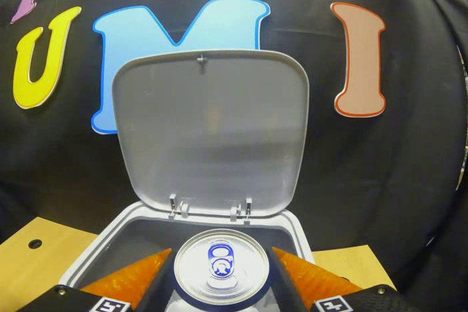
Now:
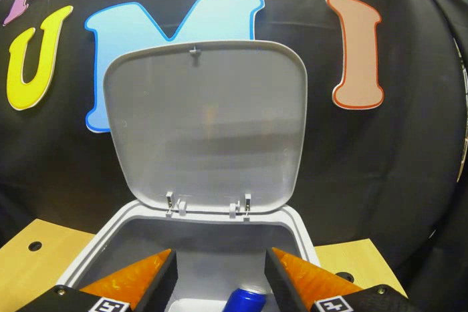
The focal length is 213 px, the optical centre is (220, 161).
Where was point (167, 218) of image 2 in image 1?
[170, 219]
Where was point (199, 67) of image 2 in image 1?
[205, 74]
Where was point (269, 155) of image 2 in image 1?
[271, 161]
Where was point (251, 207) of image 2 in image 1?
[251, 211]
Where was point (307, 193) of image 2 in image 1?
[306, 198]
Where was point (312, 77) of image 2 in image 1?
[314, 86]
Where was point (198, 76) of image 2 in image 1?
[204, 83]
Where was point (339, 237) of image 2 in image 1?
[337, 243]
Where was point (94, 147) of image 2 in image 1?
[99, 148]
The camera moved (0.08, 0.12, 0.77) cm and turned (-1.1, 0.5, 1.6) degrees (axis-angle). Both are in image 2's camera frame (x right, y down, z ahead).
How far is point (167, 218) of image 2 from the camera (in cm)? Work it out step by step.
Match in image 1: (170, 219)
Lens distortion: too large to triangulate
Estimated depth ~ 24.0 cm
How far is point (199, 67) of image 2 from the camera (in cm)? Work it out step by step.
Match in image 1: (205, 74)
Lens distortion: too large to triangulate
Estimated depth ~ 15.9 cm
